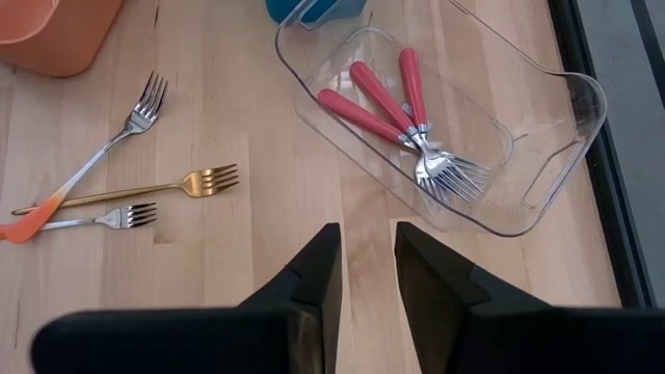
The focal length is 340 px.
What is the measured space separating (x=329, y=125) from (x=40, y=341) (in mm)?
344

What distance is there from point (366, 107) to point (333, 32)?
0.101 meters

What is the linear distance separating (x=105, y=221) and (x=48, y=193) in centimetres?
6.5

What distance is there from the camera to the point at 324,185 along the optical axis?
1.157 feet

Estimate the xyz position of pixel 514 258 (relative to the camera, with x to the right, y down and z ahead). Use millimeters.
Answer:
(196, 74, 354)

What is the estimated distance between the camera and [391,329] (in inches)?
12.92

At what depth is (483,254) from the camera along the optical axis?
1.154ft

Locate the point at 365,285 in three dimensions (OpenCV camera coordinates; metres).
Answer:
(0.036, 0.096, 0.335)

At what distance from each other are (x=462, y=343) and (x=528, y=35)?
47.1 cm

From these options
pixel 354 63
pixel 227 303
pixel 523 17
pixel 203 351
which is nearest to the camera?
pixel 203 351

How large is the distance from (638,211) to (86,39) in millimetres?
596

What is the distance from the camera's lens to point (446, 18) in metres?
0.410

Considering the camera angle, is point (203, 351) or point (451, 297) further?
point (451, 297)

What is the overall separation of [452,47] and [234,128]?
0.897 feet

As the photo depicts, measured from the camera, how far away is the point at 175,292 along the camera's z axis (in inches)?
12.50

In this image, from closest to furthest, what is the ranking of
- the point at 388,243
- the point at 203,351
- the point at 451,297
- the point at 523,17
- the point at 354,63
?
the point at 203,351 < the point at 451,297 < the point at 388,243 < the point at 354,63 < the point at 523,17

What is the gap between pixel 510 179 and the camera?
1.219 feet

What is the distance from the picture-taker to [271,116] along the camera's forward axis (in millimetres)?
363

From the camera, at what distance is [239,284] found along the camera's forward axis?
1.064 ft

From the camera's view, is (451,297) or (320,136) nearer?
(451,297)

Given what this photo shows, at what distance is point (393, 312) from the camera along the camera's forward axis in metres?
0.332

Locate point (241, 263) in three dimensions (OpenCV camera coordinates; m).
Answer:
(-0.085, 0.073, 0.329)

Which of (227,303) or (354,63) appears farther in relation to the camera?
(354,63)
